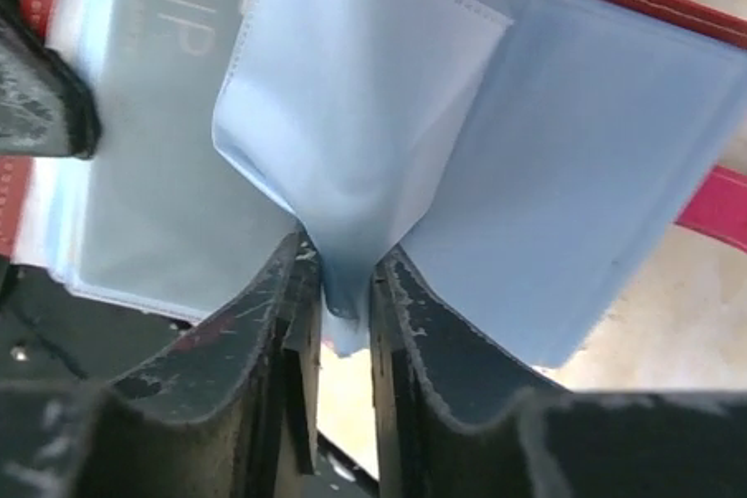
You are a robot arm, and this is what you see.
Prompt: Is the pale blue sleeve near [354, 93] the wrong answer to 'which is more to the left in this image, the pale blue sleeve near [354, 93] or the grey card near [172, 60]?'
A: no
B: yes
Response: B

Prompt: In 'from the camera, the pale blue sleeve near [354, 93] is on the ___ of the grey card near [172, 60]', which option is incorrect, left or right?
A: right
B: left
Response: B

